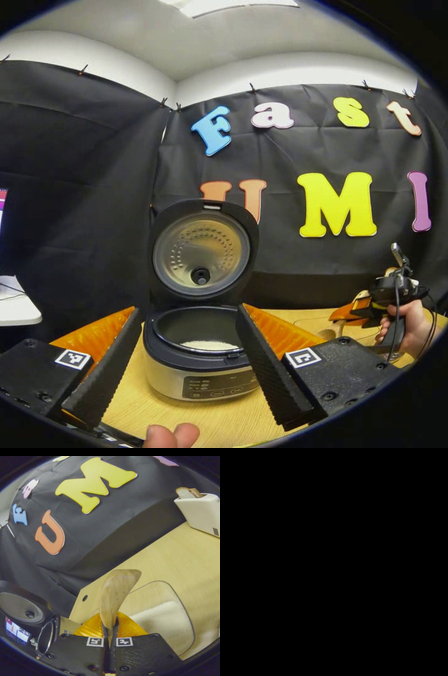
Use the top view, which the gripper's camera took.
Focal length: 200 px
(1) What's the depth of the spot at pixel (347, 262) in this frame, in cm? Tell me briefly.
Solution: I'd estimate 65.6 centimetres.
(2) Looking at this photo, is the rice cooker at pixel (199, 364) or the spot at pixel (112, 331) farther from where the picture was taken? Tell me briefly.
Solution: That's the rice cooker at pixel (199, 364).
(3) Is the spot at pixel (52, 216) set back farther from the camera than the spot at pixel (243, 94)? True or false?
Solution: False
